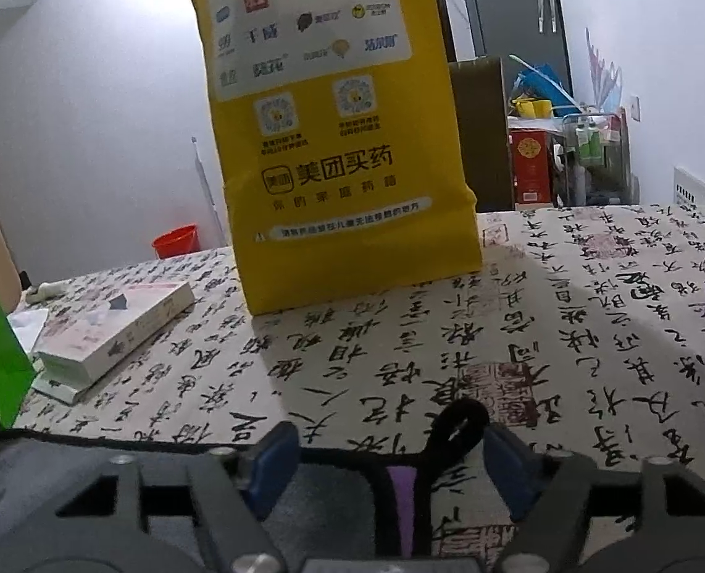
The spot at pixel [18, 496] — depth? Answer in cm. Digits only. 18.4
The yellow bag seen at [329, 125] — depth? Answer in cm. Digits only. 25.9
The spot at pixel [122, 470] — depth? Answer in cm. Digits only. 7.7
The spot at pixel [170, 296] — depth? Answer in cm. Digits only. 38.0
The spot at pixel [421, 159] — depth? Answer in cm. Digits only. 27.9
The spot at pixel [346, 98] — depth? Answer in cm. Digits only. 25.2
